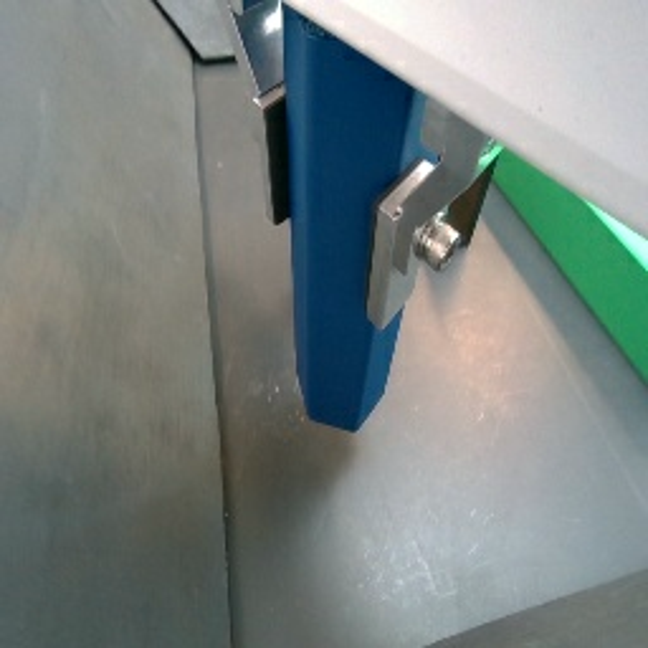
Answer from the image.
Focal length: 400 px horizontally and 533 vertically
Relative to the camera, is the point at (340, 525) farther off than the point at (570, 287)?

no

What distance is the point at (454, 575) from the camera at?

approx. 21.6 centimeters

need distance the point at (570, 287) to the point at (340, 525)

approx. 24.6 centimeters

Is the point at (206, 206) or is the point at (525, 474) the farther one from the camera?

the point at (206, 206)

